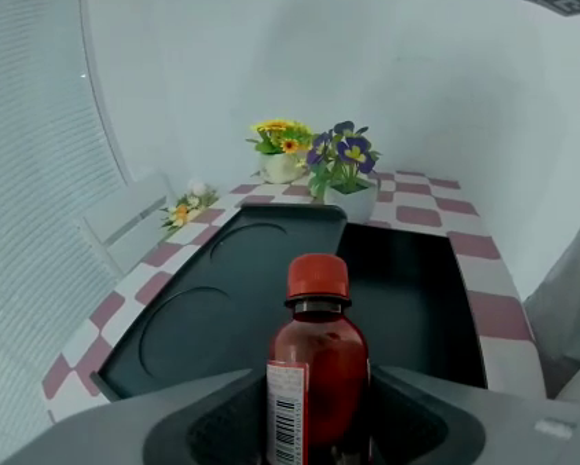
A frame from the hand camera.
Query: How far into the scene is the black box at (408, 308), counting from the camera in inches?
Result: 7.7 in.
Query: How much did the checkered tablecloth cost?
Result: I can't tell its price from a photo.
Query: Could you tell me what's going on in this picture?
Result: A gripper is at a bottle in front of a table with a checkered cover, which holds dark trays and potted flowers near a white wall.
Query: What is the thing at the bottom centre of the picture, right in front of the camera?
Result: It's a reddish bottle with a red cap and a barcode on its label.
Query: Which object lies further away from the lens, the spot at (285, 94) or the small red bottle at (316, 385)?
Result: The spot at (285, 94).
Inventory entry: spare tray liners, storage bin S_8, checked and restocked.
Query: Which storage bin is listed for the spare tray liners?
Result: The spare tray liners are listed in storage bin S_8.
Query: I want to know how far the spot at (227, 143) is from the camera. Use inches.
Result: 29.5 in.
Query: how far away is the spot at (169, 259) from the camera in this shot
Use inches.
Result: 14.3 in.
